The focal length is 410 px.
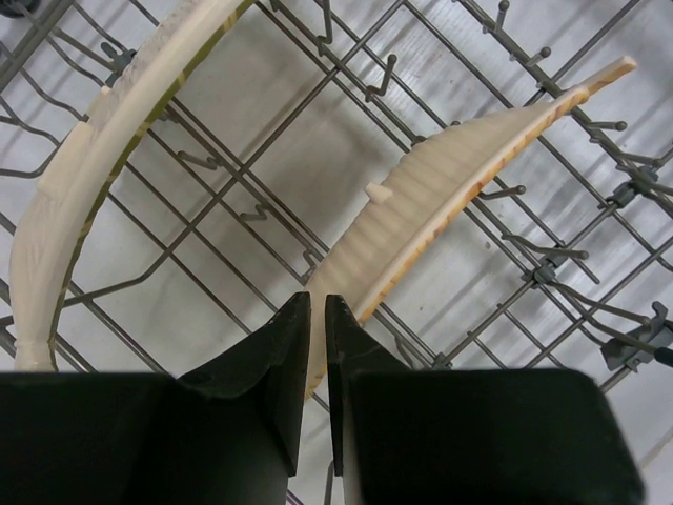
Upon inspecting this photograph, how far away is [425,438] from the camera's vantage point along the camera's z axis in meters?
0.031

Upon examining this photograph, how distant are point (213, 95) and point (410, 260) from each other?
23.9cm

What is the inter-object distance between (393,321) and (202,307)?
15.4cm

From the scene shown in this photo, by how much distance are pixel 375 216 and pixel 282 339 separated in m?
0.086

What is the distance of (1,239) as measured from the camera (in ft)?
1.106

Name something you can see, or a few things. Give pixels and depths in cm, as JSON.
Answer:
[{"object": "pointed plate", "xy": [463, 159], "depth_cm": 15.7}]

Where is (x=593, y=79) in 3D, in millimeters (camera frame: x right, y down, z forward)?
(106, -74, 169)

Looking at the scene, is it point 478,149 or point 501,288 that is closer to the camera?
point 478,149

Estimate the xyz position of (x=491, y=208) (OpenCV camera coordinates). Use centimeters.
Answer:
(11.5, -3.7, 30.8)

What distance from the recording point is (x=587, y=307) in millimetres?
313

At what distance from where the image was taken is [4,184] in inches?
13.10

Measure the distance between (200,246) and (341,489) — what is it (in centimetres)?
23.1

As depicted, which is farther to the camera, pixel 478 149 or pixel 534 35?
pixel 534 35

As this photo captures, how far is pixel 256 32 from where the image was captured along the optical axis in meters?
0.304

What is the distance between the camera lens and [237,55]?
1.006 ft

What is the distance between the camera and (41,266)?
0.390 feet

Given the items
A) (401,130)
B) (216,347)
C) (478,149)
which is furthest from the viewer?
(216,347)

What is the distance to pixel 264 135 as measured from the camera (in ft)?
1.025
